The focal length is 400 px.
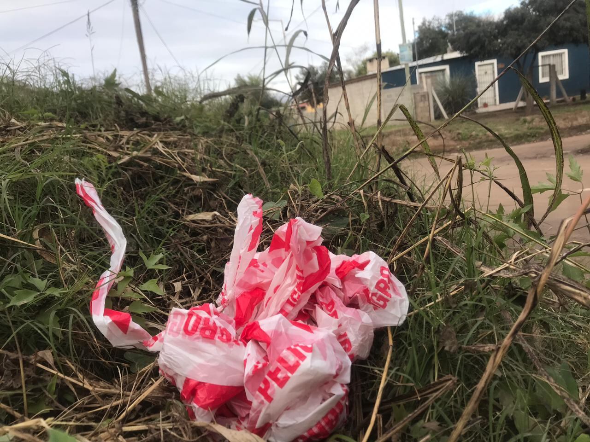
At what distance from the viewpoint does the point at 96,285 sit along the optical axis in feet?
3.99

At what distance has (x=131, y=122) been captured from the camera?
252 cm

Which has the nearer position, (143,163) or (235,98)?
(143,163)

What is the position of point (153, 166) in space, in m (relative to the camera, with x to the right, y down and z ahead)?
(-0.71, -0.27, 1.98)

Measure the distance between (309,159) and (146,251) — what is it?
1143 millimetres

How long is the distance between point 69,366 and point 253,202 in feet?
2.16

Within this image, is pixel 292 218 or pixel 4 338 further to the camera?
pixel 292 218

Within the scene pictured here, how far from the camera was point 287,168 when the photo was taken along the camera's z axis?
7.00 feet

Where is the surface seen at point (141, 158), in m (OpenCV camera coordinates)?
(-0.77, -0.32, 2.00)

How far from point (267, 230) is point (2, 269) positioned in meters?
0.86

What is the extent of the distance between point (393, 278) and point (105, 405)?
784 millimetres

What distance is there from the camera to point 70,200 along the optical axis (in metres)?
1.52

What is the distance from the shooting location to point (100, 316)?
3.49 ft

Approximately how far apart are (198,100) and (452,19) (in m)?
17.3

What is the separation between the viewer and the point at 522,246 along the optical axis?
1328 mm

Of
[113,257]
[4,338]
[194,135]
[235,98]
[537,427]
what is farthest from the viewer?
[235,98]

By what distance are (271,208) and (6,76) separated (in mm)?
2254

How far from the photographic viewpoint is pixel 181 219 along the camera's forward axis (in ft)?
5.53

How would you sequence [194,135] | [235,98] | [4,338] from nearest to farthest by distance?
[4,338] < [194,135] < [235,98]

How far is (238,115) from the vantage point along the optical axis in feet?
9.90

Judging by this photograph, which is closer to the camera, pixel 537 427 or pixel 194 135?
pixel 537 427

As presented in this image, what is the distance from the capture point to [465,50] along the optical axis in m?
15.5

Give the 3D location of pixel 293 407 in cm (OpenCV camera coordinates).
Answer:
(0, 40, 84)
